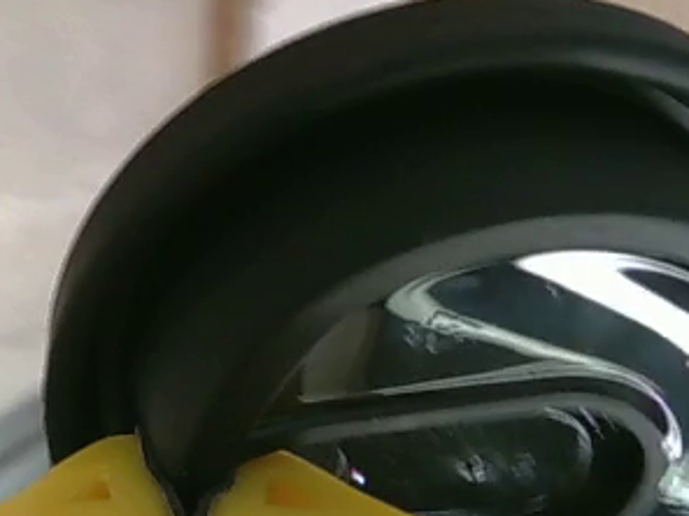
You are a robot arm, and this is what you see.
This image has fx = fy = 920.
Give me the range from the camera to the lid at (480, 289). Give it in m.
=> Close to 0.087m.
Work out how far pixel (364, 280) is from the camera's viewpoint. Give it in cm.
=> Pixel (364, 280) sits about 7.4cm away.
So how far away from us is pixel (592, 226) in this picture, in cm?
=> It's roughly 7.7cm from the lens.
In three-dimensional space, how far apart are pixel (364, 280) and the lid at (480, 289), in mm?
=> Best guess: 17mm.
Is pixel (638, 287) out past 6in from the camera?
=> No
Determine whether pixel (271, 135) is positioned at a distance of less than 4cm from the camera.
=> No
